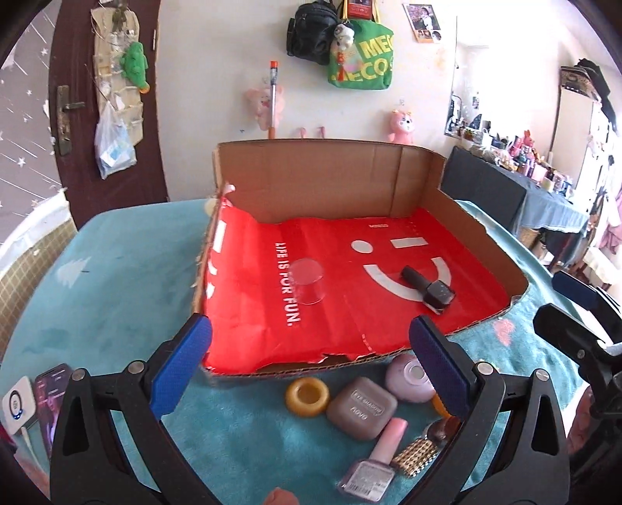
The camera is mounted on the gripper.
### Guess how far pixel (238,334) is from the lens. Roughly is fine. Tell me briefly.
That's 8 inches.

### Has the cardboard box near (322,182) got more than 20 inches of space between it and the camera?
no

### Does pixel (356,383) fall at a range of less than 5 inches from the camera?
no

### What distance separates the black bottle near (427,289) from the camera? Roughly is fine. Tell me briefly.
10 inches from the camera.

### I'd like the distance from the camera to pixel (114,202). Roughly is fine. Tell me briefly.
I'd estimate 31 inches.

